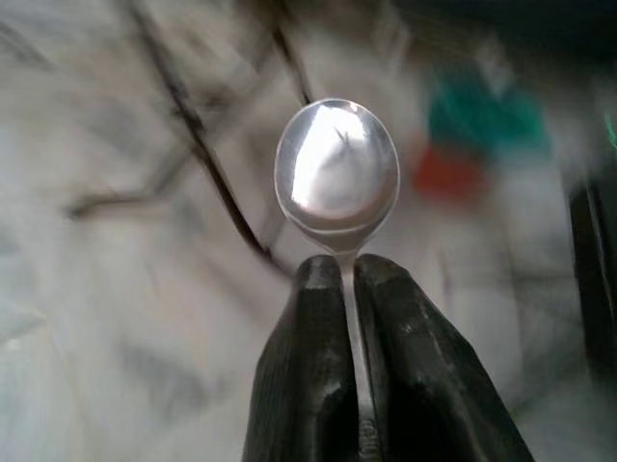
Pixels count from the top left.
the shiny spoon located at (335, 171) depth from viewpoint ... 4.7 in
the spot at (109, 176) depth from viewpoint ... 36.5 in
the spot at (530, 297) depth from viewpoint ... 36.8 in
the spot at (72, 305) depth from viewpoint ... 30.2 in
